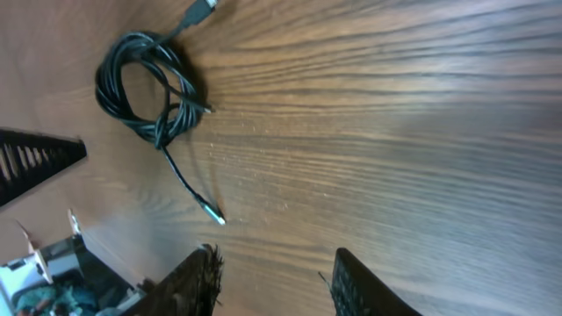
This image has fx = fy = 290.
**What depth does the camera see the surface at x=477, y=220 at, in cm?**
around 15.0 cm

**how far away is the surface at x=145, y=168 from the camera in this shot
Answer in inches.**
around 15.6 in

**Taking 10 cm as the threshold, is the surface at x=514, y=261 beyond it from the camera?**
yes

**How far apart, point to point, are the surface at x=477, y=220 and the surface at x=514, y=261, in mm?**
around 25 mm

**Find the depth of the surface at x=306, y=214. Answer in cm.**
around 22.7 cm

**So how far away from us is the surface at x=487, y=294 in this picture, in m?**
around 0.157 m

